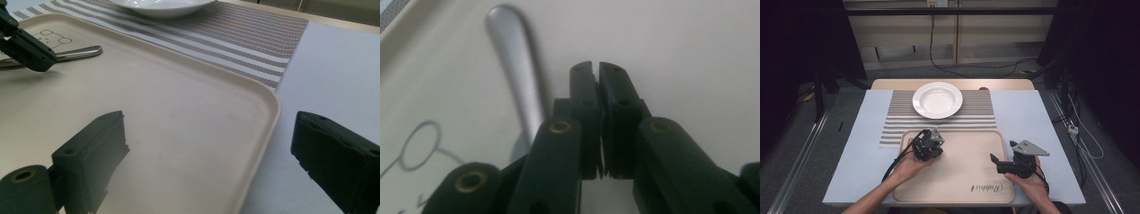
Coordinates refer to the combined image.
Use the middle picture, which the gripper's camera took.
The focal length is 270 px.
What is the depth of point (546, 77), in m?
0.121
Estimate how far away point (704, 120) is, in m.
0.112
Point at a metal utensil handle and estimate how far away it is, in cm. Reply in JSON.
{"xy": [516, 65], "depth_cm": 12.3}
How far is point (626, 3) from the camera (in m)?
0.129
